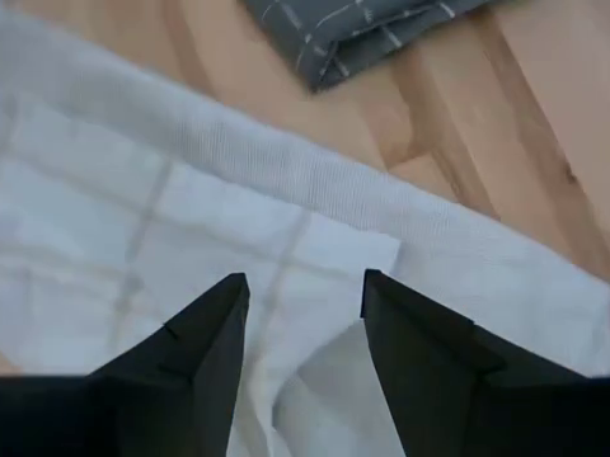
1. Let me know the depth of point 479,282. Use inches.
About 8.9 inches
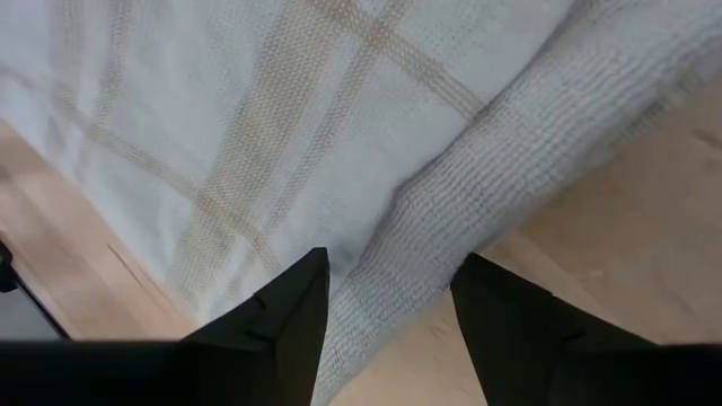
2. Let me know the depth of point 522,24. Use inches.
About 3.6 inches
